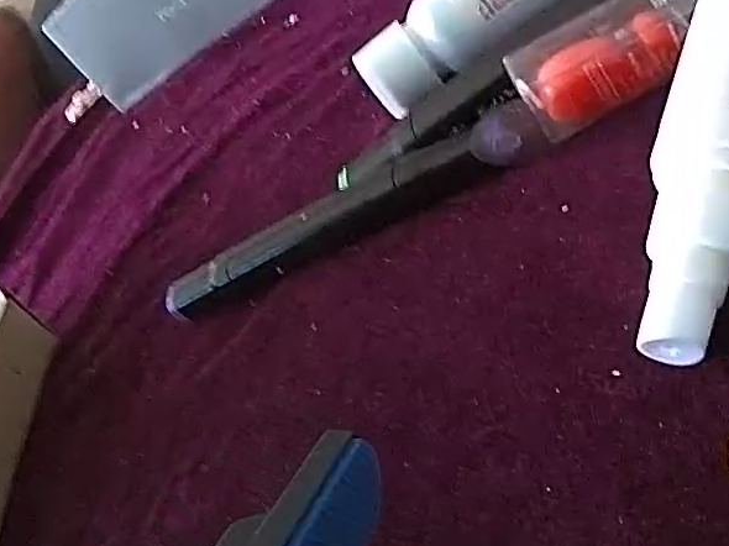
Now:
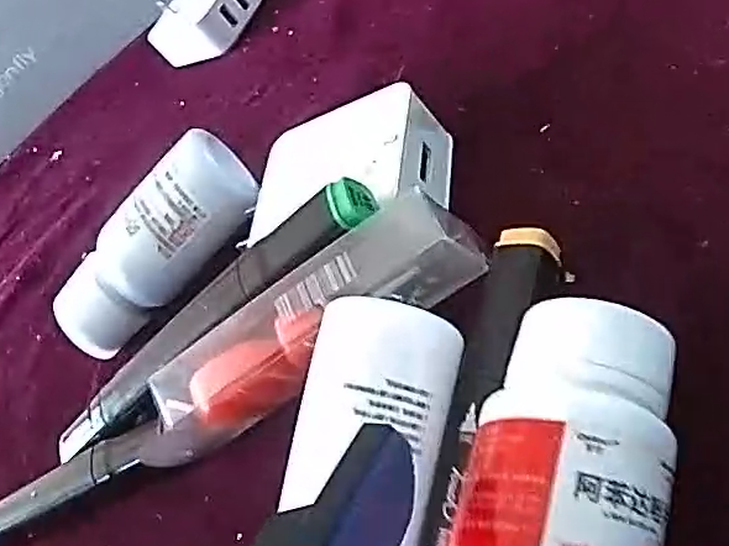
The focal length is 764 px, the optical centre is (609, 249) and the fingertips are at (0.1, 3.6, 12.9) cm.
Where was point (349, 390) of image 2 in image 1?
out of view
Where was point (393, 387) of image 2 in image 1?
out of view
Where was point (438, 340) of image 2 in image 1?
out of view
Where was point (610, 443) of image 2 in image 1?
out of view
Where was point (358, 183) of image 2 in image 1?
out of view
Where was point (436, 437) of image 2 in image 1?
out of view
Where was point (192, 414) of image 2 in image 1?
[533, 105]
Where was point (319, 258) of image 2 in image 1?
out of view
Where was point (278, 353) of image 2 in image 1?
[637, 41]
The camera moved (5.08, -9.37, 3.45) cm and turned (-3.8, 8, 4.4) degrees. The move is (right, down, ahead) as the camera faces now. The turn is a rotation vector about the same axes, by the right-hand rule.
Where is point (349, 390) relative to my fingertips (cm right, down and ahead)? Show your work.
Match in image 1: out of view, so can't triangulate
Depth: about 13.5 cm
Right of the camera: about -4.9 cm
Down from the camera: about 2.6 cm
From the fingertips = (right, down, depth) - fingertips = (-4.9, 2.6, 13.5) - (0.1, 3.6, 12.9) = (-5.0, -1.0, 0.6) cm
Between the fingers? maybe
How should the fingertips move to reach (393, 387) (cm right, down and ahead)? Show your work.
Match in image 1: out of view, so can't triangulate
Depth: about 13.6 cm
Right of the camera: about -4.0 cm
Down from the camera: about 2.6 cm
From the fingertips = (right, down, depth) - fingertips = (-4.0, 2.6, 13.6) - (0.1, 3.6, 12.9) = (-4.1, -1.0, 0.7) cm
Between the fingers? maybe
